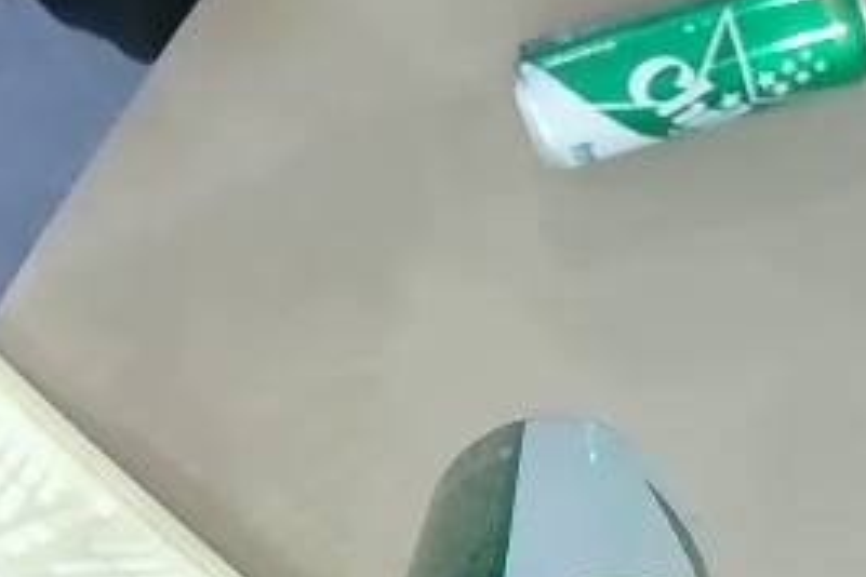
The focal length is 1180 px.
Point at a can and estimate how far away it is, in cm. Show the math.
Location: (604, 92)
Endpoints: (677, 5), (714, 126)
Size in the image = √((714 − 677)² + (126 − 5)²) = 127 px
Actual size ≈ 4.7 cm
Distance = focal length × actual size ÷ size in the image = 1180 × 4.7 ÷ 127 = 43.7 cm
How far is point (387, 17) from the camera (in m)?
0.474
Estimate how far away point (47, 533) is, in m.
0.459
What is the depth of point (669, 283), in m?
0.469
